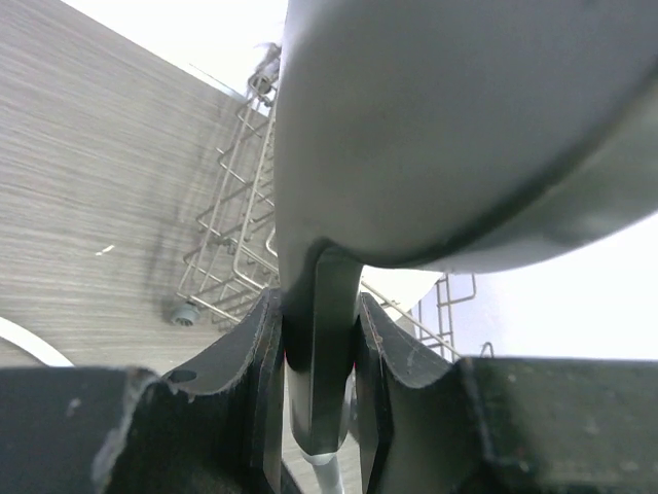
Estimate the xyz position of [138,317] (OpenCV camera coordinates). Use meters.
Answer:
(-0.215, 0.076, 0.449)

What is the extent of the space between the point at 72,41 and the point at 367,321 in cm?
58.6

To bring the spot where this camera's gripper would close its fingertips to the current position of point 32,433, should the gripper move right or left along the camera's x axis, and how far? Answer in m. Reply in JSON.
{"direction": "left", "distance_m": 0.019}

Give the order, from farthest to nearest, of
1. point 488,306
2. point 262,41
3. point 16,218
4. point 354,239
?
point 488,306, point 262,41, point 16,218, point 354,239

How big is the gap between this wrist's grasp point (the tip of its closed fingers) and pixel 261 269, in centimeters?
47.2

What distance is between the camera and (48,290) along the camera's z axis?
39.2 cm

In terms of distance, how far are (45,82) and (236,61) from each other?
31.3 cm

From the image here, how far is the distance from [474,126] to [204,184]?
562 mm

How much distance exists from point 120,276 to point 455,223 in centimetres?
45.9

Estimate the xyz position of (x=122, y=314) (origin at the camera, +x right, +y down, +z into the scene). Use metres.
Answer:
(-0.226, 0.071, 0.437)

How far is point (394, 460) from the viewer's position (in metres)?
0.065

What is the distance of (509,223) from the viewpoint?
0.067 meters

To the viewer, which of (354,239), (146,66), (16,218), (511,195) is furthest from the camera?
(146,66)

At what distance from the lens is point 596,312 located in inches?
28.47

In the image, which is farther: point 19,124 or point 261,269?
point 261,269

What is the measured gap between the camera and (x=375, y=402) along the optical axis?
2.98 inches

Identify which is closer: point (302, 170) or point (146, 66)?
point (302, 170)

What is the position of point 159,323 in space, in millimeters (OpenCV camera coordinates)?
(-198, 86, 466)

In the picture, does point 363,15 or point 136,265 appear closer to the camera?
point 363,15

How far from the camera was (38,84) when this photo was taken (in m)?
0.451

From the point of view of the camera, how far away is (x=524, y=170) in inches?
2.44

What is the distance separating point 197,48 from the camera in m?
0.652

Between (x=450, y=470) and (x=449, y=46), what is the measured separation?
6.3 cm

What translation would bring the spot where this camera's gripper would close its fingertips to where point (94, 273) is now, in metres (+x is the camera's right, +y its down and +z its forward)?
(-0.250, 0.007, 0.280)

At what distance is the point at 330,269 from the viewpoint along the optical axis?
0.103m

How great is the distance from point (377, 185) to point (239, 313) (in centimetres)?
50.2

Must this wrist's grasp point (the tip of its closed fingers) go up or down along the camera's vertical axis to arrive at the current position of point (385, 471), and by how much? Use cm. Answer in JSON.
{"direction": "down", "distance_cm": 2.2}
